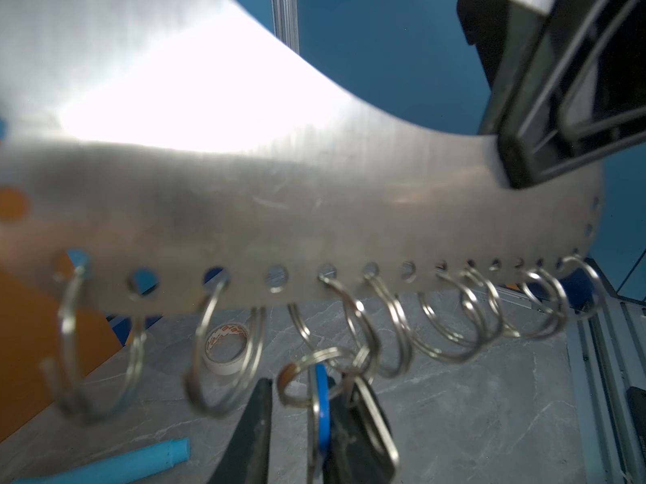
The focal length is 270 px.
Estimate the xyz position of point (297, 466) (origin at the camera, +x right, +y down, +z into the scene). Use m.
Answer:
(-0.036, 0.281, 0.367)

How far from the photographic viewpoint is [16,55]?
3.3 cm

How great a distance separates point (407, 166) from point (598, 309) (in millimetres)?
725

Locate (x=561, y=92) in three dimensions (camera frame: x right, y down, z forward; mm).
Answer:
(57, -34, 72)

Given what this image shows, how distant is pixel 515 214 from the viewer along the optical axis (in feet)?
0.262

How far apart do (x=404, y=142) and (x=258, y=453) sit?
2.95 inches

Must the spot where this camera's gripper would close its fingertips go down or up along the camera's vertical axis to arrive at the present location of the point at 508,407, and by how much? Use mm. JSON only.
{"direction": "down", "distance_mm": 180}

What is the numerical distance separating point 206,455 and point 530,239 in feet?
1.510

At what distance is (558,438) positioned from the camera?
407mm

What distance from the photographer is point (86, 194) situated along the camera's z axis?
0.037 metres

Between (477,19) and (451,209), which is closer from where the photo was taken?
(451,209)

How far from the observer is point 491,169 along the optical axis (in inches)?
2.86

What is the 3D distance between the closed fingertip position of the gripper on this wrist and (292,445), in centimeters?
36.6

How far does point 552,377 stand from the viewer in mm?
477

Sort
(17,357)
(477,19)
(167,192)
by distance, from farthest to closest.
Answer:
(17,357), (477,19), (167,192)

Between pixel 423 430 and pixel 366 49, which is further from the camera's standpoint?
pixel 366 49

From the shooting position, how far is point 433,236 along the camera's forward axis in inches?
2.74

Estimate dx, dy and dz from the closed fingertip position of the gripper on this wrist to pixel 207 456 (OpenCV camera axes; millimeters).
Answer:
(-153, 232, 276)

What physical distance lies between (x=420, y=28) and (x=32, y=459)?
94.9cm

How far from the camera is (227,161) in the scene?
47 millimetres

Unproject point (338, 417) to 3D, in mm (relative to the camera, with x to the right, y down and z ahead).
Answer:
(4, 46, 77)

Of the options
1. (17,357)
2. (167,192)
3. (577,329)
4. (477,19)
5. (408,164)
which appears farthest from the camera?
(577,329)

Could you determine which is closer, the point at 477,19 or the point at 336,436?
the point at 336,436

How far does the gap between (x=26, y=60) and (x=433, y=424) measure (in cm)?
50.6

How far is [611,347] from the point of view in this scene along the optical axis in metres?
0.529

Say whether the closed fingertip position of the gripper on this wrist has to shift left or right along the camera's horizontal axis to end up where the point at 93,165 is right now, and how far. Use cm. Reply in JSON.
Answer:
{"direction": "left", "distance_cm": 2.4}
